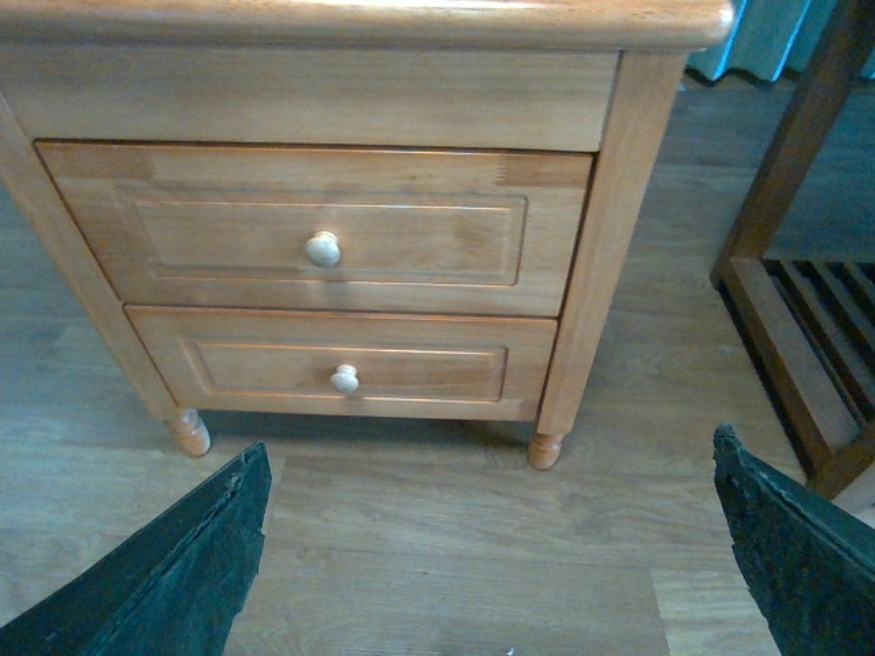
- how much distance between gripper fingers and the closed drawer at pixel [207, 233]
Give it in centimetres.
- Around 36.2 centimetres to the closed drawer at pixel [207, 233].
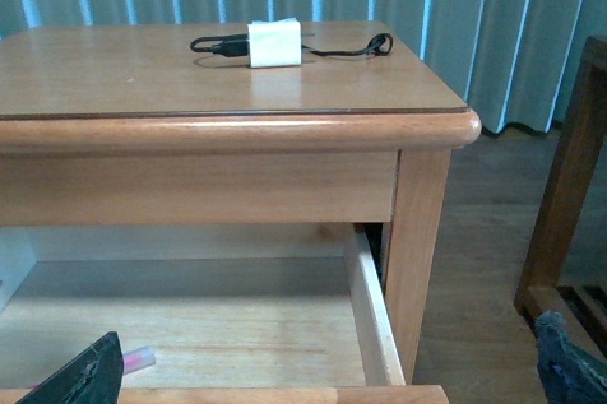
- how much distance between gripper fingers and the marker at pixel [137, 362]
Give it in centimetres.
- Around 34.1 centimetres to the marker at pixel [137, 362].
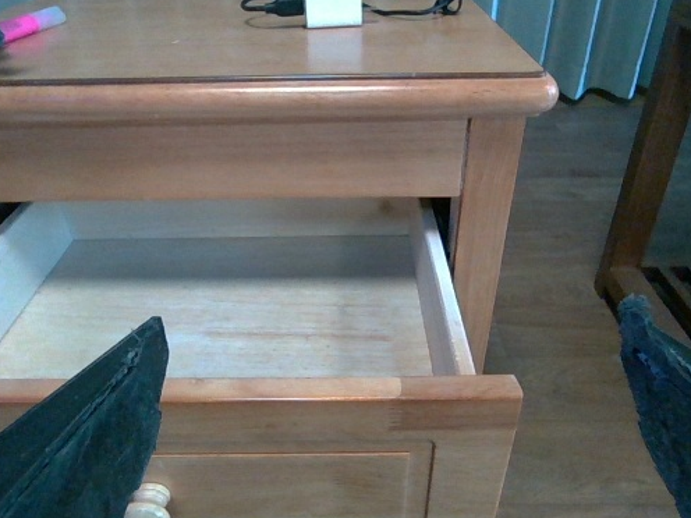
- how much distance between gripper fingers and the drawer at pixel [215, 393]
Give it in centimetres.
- Around 17.7 centimetres to the drawer at pixel [215, 393].
